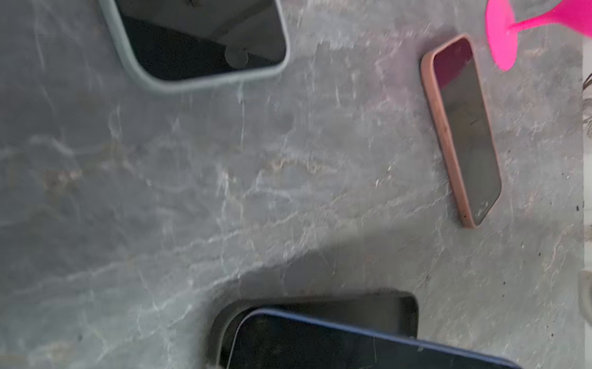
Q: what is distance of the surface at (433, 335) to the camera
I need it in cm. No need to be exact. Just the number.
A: 27
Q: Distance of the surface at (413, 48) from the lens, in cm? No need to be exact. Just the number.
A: 26
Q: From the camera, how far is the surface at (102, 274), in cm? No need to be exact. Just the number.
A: 15
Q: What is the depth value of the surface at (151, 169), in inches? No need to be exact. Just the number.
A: 6
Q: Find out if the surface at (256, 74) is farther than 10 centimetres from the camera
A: yes
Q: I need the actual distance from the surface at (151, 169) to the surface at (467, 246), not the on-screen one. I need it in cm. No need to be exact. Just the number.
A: 26
